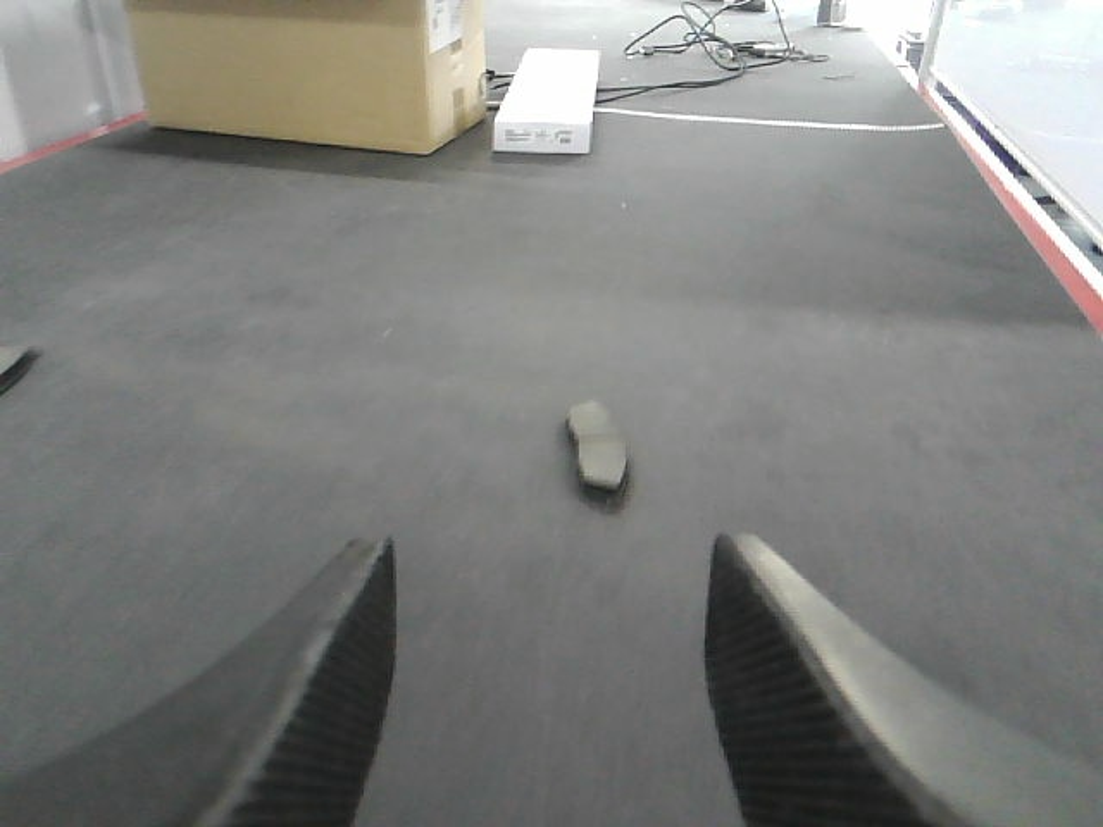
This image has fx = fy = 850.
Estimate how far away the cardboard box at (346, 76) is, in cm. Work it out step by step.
Physical size ≈ 49.3 cm
Opposite edges: (142, 76), (483, 76)
Apparent size = 483 - 142 = 341 px
Depth = focal length · physical size / apparent size = 850 · 49.3 / 341 = 122.9 cm
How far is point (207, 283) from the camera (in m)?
0.81
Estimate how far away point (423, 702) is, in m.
0.40
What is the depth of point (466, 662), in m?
0.42
